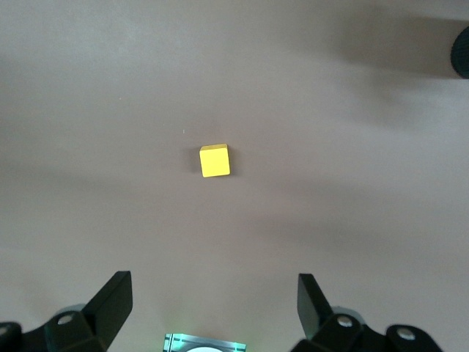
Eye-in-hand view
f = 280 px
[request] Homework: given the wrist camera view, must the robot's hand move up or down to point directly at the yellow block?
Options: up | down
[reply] up
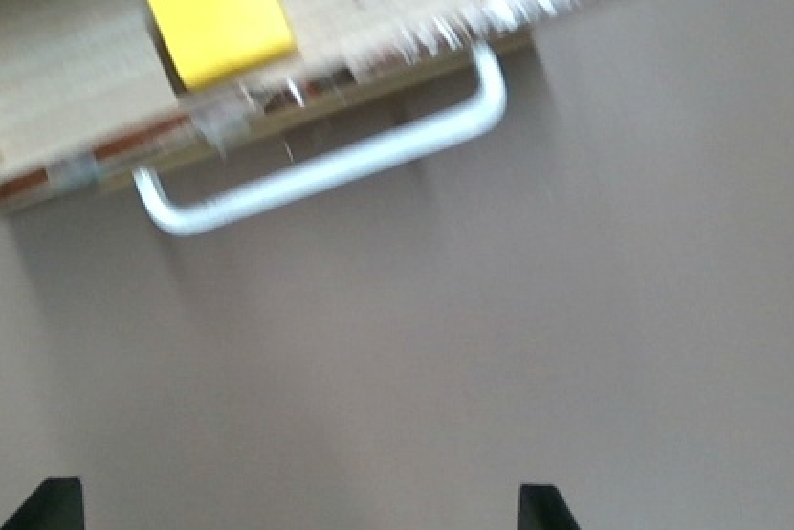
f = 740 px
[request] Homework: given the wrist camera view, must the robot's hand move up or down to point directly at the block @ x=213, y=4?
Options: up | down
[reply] up
